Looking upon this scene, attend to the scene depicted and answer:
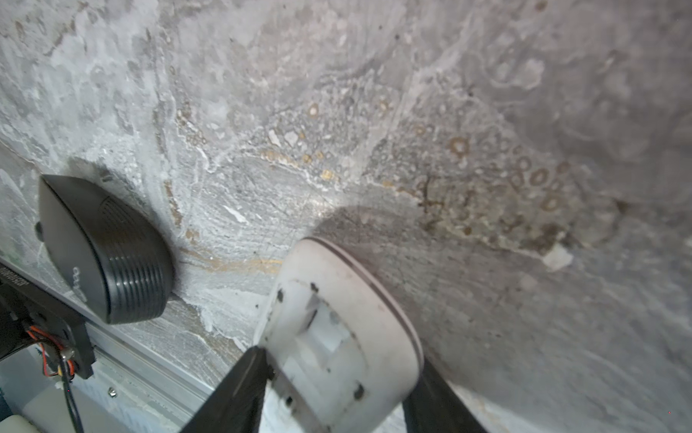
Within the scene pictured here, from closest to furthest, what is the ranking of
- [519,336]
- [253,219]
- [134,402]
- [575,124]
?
[575,124] → [519,336] → [253,219] → [134,402]

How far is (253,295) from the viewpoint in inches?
4.77

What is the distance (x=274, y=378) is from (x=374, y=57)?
10.3 centimetres

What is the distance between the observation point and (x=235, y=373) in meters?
0.076

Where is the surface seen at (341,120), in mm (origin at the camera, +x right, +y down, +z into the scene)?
(-2, -28, 81)

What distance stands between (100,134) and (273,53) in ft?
0.357

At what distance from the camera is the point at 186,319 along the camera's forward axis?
0.148m

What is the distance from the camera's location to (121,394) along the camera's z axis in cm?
22.2

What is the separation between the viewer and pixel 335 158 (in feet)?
0.281

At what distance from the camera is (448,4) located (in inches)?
2.49

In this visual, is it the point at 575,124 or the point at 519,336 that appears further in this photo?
the point at 519,336

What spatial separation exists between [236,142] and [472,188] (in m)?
0.084

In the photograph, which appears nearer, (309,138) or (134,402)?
(309,138)

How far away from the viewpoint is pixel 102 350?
209mm

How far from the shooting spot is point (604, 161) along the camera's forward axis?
0.064 meters

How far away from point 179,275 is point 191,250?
0.021 meters

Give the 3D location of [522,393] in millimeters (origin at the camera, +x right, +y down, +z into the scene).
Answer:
(59, 56, 90)

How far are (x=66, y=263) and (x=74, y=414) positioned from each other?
0.247 m

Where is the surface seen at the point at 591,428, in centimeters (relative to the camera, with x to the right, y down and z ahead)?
(7.8, 6.2, 8.6)

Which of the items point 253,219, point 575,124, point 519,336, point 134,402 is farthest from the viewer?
point 134,402

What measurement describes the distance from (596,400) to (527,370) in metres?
0.019

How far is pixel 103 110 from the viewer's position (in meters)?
0.117

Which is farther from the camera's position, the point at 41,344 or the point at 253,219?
the point at 41,344
